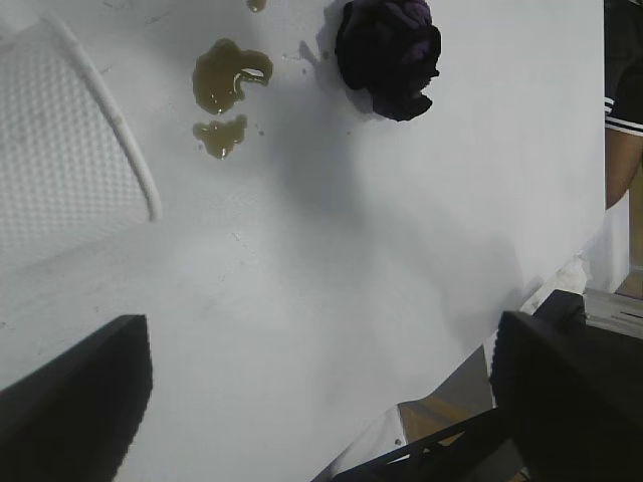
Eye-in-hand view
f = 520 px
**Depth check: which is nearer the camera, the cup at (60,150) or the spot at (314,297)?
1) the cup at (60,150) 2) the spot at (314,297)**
1

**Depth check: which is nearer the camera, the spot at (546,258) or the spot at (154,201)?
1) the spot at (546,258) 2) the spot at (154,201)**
2

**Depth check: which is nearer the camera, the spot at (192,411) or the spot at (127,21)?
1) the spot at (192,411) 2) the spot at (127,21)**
2

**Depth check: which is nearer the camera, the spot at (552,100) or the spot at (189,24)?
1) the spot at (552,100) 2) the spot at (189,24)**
2

